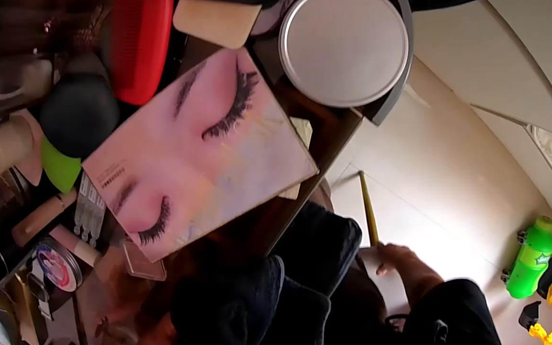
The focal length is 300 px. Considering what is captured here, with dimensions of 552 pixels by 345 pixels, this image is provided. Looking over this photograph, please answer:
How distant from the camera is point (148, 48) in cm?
18.1

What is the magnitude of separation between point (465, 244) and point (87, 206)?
1507mm

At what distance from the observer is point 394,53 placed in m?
0.167

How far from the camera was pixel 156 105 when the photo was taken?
0.201 meters

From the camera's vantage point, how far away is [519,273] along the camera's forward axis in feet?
3.384

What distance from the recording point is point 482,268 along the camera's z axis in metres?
1.234

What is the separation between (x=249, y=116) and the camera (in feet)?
0.658

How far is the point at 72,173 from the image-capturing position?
8.42 inches

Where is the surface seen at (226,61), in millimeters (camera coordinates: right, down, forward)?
(-35, -74, 188)

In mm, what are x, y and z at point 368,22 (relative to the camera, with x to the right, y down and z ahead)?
(54, -93, 159)

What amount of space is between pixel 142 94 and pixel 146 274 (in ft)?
0.595

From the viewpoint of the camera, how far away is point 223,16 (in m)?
0.170

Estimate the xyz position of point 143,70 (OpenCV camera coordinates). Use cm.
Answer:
(-9.8, -7.2, 18.8)

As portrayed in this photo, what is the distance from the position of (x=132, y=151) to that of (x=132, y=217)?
59 mm

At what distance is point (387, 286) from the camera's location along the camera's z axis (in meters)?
0.700
